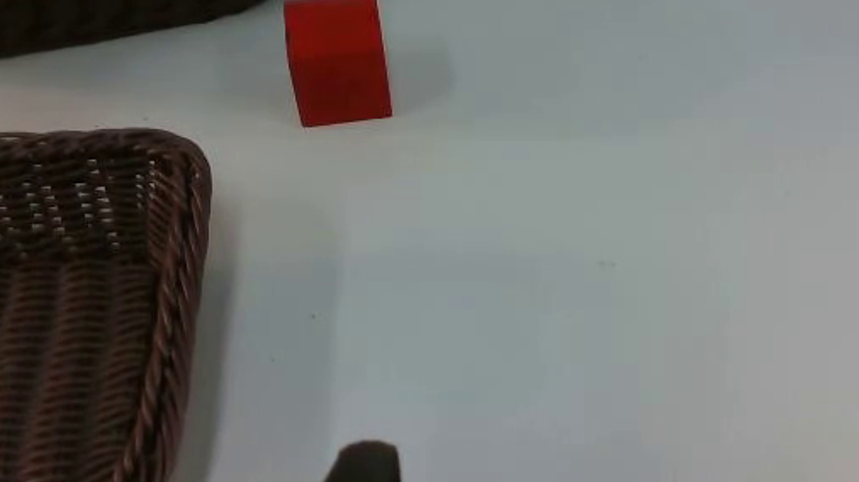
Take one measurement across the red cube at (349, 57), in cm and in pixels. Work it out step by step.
Physical size ≈ 4.9 cm
Edges: (289, 65), (385, 53)
Size in the image = √((385 - 289)² + (65 - 53)²) = 97 px
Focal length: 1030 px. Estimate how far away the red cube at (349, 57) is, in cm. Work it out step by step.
Depth = focal length · physical size / size in the image = 1030 · 4.9 / 97 = 52.0 cm
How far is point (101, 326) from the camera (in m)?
0.464
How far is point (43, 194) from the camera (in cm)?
47.5
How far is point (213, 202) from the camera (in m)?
0.526
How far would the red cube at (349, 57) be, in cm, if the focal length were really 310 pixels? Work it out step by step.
Depth = focal length · physical size / size in the image = 310 · 4.9 / 97 = 15.7 cm
